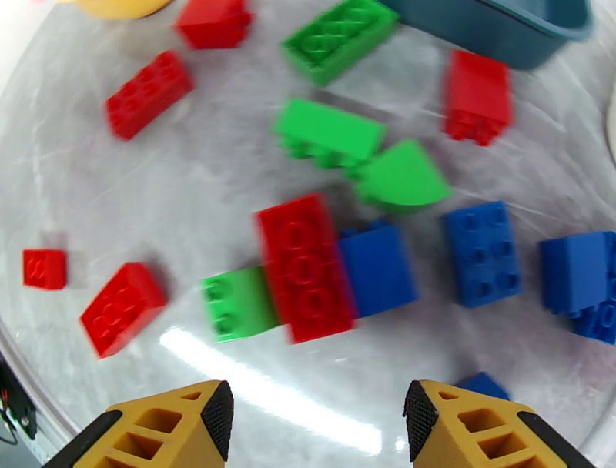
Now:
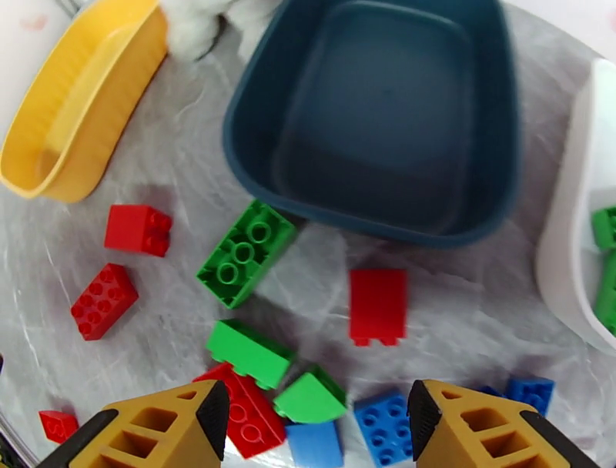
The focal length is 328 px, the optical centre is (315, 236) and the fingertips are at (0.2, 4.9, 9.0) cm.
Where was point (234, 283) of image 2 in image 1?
[321, 51]
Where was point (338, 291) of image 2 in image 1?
[431, 90]
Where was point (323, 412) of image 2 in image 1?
[419, 193]
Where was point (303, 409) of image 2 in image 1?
[398, 183]
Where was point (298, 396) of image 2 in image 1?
[393, 165]
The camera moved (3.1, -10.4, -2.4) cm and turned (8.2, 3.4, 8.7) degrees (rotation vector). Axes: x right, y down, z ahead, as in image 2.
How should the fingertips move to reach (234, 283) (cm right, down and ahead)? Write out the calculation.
Same point in image 1: (321, 51)
Lens distortion: too large to triangulate
Depth by eye ~ 19.2 cm
Right of the camera ~ -4.9 cm
Down from the camera ~ 2.8 cm
Offset = (right, down, depth) - fingertips = (-4.9, 2.8, 19.2) - (0.2, 4.9, 9.0) = (-5.1, -2.1, 10.2) cm
Between the fingers? no
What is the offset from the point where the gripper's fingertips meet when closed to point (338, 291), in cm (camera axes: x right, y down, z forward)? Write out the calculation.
Same point in image 1: (431, 90)
Lens distortion: too large to triangulate
Depth by eye ~ 20.5 cm
Right of the camera = (x - centre x) * depth / focal length = (338 - 315) * 20.5 / 328 = 1.4 cm
Down from the camera = (y - centre y) * depth / focal length = (291 - 236) * 20.5 / 328 = 3.4 cm
Offset = (right, down, depth) - fingertips = (1.4, 3.4, 20.5) - (0.2, 4.9, 9.0) = (1.2, -1.5, 11.5) cm
Between the fingers? no
